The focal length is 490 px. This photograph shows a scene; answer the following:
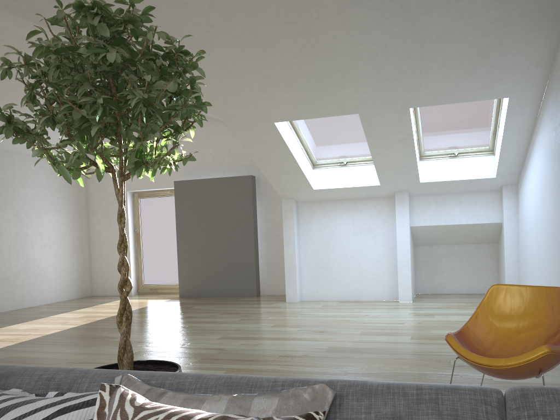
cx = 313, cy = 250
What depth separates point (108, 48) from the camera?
1.54 metres

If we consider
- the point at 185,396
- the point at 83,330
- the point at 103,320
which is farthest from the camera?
the point at 103,320

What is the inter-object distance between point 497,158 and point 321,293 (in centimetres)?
341

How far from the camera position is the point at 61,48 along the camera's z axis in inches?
59.6

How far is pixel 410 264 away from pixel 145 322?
3960mm

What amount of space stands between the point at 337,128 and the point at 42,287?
20.8 ft

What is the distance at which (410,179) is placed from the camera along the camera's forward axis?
7.10m

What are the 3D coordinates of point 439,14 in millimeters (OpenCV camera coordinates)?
(1096, -2054, 4229)

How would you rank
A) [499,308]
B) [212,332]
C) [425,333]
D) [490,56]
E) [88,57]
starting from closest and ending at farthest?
[88,57]
[499,308]
[490,56]
[425,333]
[212,332]

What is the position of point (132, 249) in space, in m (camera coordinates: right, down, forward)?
(-3.77, -0.02, 10.07)

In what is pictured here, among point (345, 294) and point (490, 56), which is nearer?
point (490, 56)

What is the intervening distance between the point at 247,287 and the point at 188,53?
7207mm

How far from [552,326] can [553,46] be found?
117 inches

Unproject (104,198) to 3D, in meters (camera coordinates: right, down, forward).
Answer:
(-4.37, -1.09, 10.12)

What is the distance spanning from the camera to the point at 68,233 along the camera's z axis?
970cm

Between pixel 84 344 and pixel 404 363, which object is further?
pixel 84 344

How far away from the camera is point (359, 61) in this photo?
4.84 m

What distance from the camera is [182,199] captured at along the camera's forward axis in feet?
30.5

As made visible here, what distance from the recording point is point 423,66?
4.86m

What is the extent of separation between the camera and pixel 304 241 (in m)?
8.11

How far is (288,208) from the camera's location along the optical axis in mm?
7983

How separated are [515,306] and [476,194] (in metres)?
4.62

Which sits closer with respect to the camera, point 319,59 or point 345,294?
point 319,59
